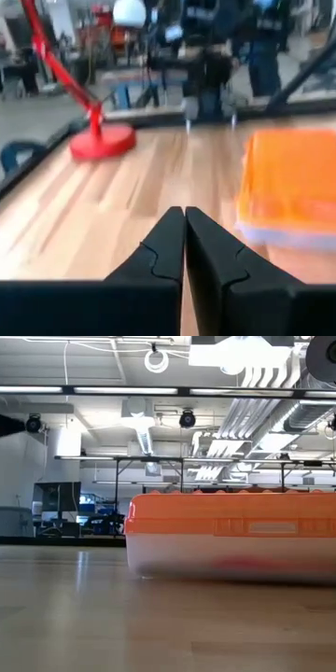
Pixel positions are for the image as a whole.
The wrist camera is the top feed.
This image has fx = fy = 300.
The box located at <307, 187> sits 259 millimetres from the gripper's fingertips.
